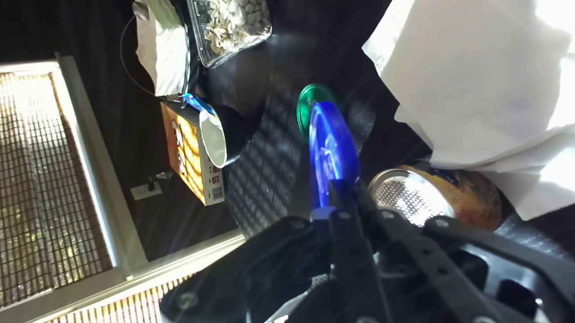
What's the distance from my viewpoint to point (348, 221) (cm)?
Looks like 12.2 cm.
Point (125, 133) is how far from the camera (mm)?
1584 mm from the camera.
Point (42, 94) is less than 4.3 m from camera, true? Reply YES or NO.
YES.
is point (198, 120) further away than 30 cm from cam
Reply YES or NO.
YES.
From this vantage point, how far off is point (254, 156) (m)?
Somewhere near 0.624 m.
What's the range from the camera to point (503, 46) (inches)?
The camera is 8.6 in from point (503, 46).
